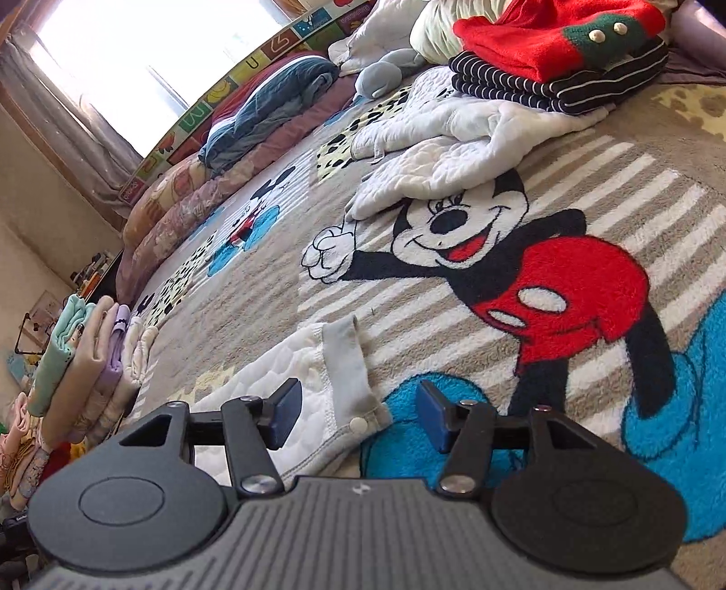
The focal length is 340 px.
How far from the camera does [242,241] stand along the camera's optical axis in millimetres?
543

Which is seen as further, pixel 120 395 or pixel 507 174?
pixel 120 395

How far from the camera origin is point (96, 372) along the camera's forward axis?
0.382 metres

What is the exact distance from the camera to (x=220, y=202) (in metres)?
1.046

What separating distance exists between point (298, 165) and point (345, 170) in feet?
0.931

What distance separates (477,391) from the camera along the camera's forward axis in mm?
141

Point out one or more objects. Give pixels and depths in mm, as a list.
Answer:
- beige cartoon-print plush blanket (454,318): 176 mm

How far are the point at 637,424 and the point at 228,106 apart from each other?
5.006ft

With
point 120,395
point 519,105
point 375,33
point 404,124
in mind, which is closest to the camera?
point 519,105

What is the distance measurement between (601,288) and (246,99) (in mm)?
1356

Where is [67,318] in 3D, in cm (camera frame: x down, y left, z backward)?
(2.0, 48.9, -41.2)

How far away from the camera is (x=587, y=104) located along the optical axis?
181mm

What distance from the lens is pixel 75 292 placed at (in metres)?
1.717

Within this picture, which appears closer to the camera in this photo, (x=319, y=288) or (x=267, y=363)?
(x=267, y=363)

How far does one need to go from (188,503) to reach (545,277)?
0.173m

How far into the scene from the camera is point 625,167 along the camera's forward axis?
15.3cm

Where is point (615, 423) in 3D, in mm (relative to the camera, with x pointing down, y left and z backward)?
(44, -96, -93)

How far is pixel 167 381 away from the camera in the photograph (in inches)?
14.93
